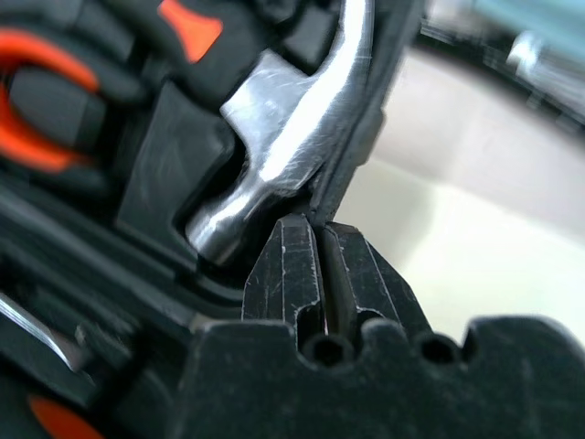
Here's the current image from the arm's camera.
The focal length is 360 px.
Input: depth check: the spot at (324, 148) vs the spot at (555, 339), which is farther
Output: the spot at (324, 148)
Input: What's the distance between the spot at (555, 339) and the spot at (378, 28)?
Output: 9.2 cm
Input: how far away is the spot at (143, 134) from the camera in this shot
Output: 13.4 cm
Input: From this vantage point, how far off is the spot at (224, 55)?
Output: 11.8 cm
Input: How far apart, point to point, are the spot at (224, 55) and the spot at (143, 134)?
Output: 4.2 cm
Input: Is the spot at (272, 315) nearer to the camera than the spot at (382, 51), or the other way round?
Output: the spot at (272, 315)
